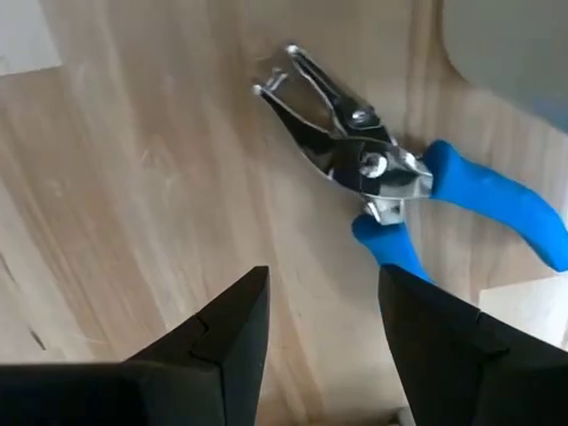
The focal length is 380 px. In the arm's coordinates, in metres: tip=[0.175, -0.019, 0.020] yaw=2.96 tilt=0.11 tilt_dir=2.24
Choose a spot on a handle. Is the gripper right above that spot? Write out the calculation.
Handle: pixel (471, 187)
Where the gripper would land: (314, 226)
Error right in the picture ≈ 0.048 m
Error up in the picture ≈ 0.020 m
Picture right, in the arm's axes = (cos(yaw), sin(yaw)) = (cos(2.96), sin(2.96)) = (-0.984, 0.181)
Picture up, in the arm's axes = (-sin(yaw), cos(yaw)) = (-0.181, -0.984)
Move = error right · picture right + error up · picture up = 0.048 · (-0.984, 0.181) + 0.020 · (-0.181, -0.984) = (-0.051, -0.011) m
Goal = tip + move = (0.175, -0.019) + (-0.051, -0.011) = (0.124, -0.030) m
Length of the move = √((-0.051)² + (-0.011)²) = 0.052 m
Lined up (within 0.02 m)? 0.052 ≥ 0.02, so no
